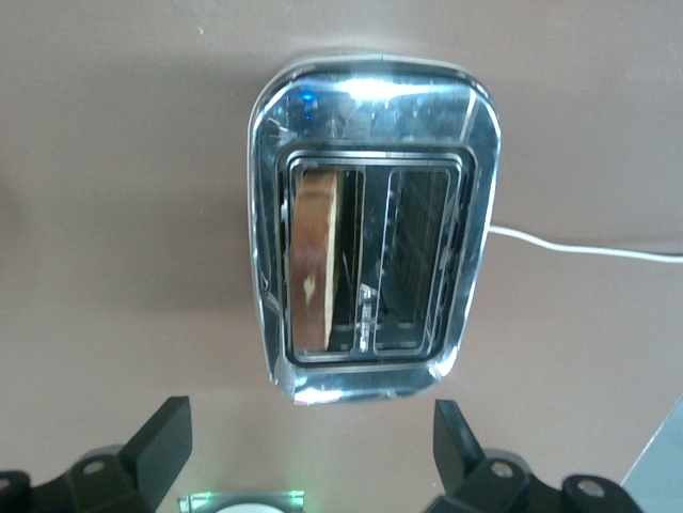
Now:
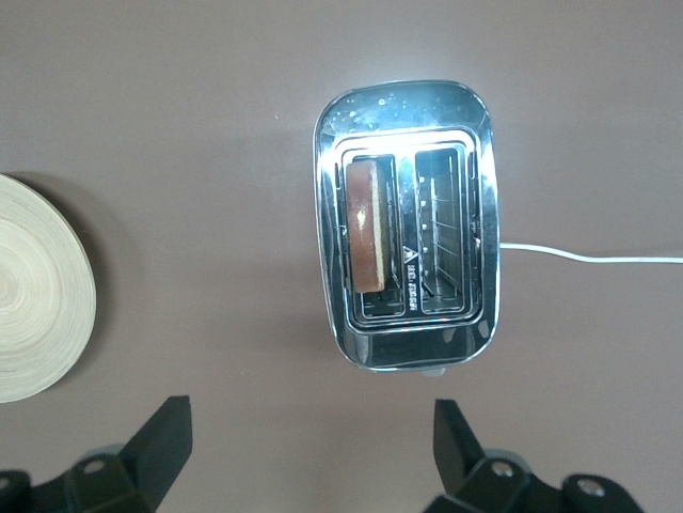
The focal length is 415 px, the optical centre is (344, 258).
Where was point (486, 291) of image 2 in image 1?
[450, 335]
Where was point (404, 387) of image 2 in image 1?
hidden
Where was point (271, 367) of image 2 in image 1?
[198, 332]
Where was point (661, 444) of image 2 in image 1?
[569, 405]
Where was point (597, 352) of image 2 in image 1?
[538, 332]
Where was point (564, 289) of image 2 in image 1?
[523, 273]
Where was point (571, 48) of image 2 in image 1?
out of view
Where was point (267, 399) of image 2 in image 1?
[194, 362]
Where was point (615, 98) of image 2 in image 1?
[640, 65]
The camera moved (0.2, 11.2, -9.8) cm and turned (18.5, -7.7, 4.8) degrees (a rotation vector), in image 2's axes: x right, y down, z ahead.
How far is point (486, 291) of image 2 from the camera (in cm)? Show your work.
Same point in image 1: (450, 335)
Lens distortion: small
Corrected for the turn = (450, 335) rotated by (-18.5, 7.7, -4.8) degrees = (543, 482)
Disparity in y = 482 − 291 = 191 px
Pixels from centre = 482 − 258 = 224 px
Depth = (focal length × move down − pixels from centre × move ahead) / disparity = (415 × 11.2 − 224 × (-9.8)) / 191 = (4648 − (-2195.2)) / 191 = 6843.2 / 191 = 35.8 cm
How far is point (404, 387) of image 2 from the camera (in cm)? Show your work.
Same point in image 1: hidden, so can't triangulate
Depth ≈ 56.6 cm
